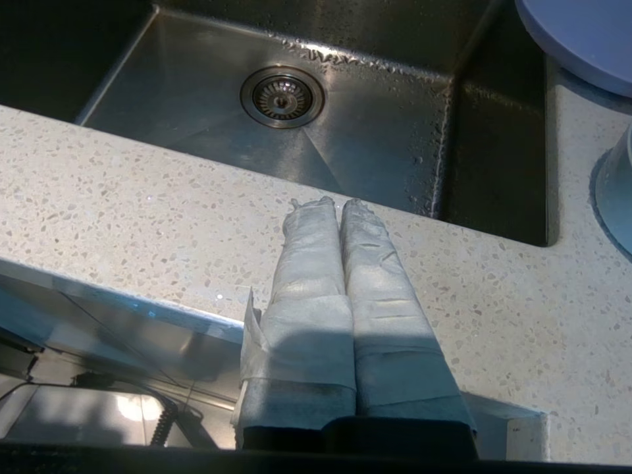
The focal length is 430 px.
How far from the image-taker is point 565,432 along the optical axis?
0.704ft

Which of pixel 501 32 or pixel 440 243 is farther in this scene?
pixel 501 32

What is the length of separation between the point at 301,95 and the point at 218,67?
0.131 meters

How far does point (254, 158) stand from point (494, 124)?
0.927 ft

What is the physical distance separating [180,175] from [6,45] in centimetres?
30.9

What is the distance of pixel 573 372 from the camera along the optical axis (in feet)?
0.756

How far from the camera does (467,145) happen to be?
51.5 cm

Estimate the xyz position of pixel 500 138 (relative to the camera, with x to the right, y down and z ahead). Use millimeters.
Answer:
(180, -97, 426)

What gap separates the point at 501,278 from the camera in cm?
25.4

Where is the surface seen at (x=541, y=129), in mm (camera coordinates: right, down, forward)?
(178, -85, 343)

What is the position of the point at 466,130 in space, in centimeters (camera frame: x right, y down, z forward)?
(18.7, -13.4, 54.1)

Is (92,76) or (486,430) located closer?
(486,430)

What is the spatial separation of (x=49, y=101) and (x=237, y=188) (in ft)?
1.207

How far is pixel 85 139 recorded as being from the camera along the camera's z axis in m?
0.267

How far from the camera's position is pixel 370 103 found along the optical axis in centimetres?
60.7

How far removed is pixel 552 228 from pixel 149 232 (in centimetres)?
25.7

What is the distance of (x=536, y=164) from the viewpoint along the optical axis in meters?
0.334

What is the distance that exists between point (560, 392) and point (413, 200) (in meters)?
0.339

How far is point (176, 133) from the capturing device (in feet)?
1.803

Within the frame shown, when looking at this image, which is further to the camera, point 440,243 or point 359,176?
point 359,176

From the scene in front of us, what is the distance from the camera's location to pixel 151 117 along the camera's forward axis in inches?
21.97
